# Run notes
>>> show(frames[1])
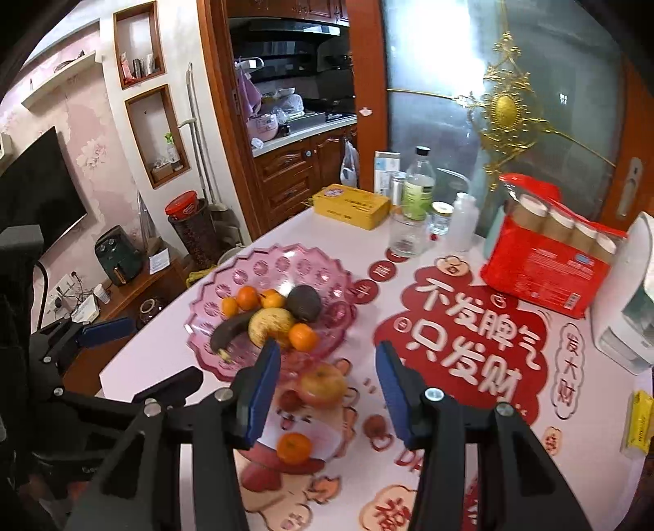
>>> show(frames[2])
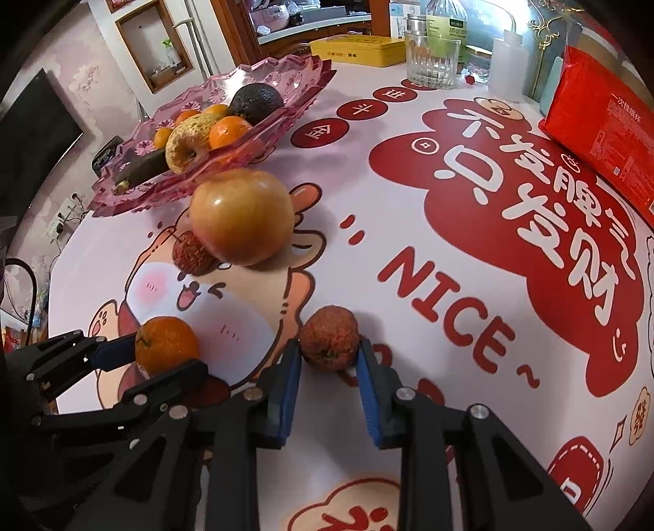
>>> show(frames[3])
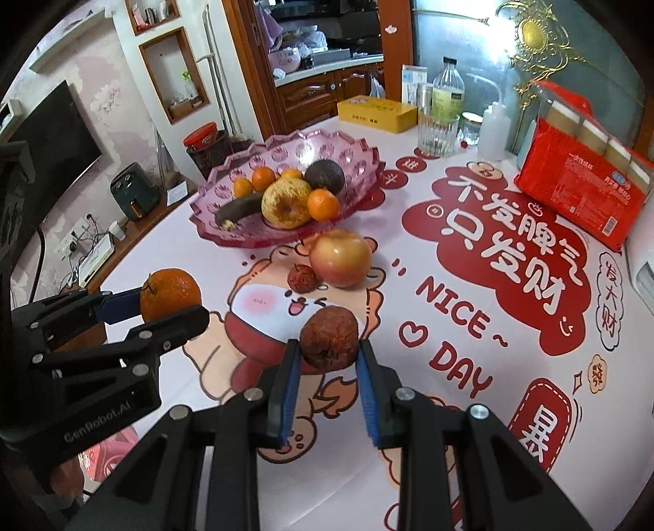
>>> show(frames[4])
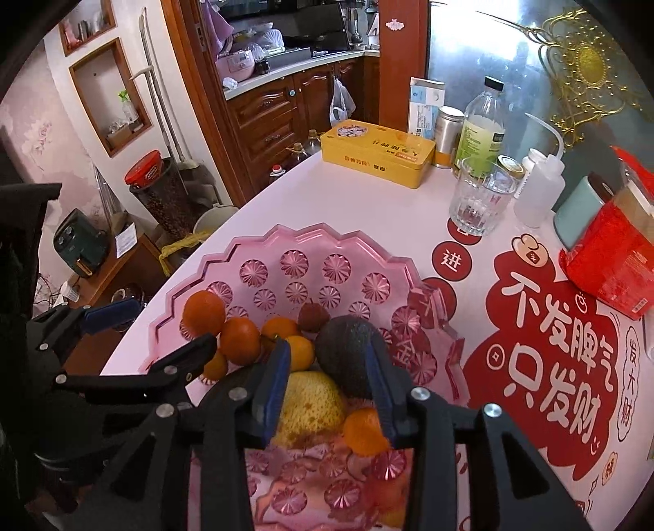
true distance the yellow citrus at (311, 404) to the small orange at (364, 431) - 0.042 m
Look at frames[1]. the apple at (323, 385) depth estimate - 0.286 m
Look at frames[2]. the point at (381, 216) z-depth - 0.165 m
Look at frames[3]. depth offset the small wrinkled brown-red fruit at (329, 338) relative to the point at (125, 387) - 0.046 m
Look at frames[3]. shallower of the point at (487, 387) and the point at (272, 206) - the point at (487, 387)
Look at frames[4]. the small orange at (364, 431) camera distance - 0.150 m
